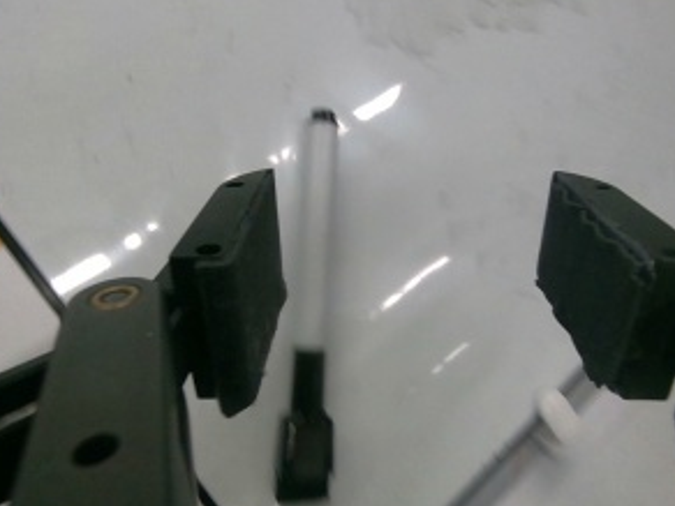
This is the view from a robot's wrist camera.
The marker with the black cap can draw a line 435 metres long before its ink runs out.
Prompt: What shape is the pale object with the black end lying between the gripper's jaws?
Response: It is long, thin and straight, like a stick.

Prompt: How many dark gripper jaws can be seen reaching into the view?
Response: Two jaws

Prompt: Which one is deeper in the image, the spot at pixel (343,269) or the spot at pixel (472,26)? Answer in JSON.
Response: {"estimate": "spot at pixel (472,26)"}

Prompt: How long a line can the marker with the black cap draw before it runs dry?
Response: 435 metres

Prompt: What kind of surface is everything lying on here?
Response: It is a smooth, shiny white surface that reflects bright lights.

